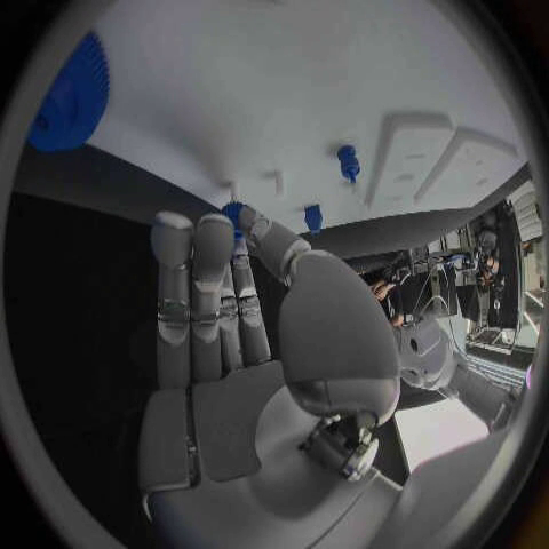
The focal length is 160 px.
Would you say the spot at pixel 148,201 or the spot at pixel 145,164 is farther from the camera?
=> the spot at pixel 148,201
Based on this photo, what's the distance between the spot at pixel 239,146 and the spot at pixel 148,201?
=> approximately 123 mm
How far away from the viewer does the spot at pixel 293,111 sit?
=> approximately 67 mm
